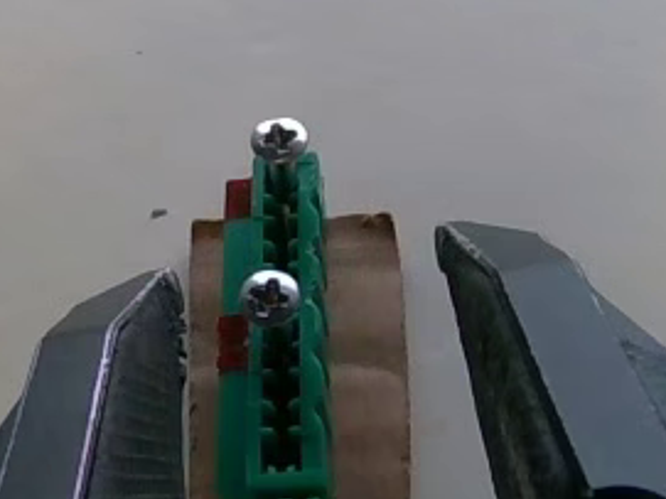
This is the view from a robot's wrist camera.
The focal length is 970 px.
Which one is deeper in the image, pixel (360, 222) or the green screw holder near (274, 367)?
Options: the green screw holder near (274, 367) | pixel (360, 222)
pixel (360, 222)
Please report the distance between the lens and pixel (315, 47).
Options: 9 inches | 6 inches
6 inches
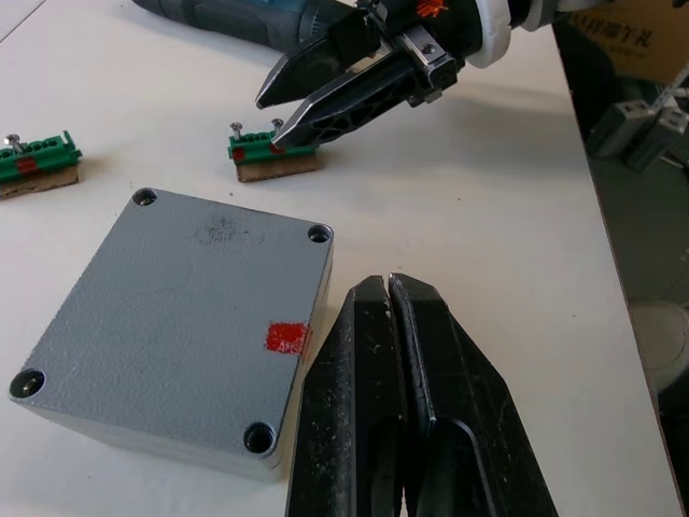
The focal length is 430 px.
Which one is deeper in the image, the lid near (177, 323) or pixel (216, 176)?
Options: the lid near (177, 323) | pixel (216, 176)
pixel (216, 176)
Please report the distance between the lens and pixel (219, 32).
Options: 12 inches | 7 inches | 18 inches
12 inches
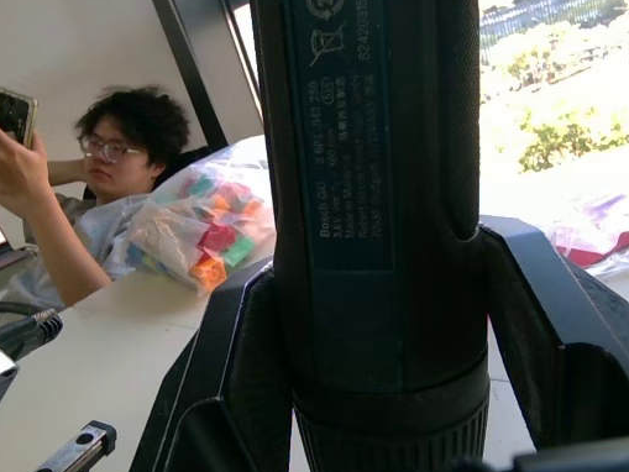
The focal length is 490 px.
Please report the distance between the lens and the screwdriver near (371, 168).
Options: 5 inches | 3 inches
3 inches
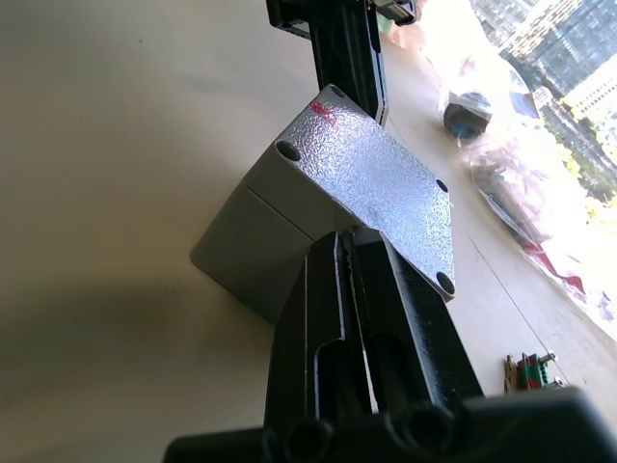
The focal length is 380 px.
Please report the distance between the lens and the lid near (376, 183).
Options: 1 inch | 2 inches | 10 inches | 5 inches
5 inches
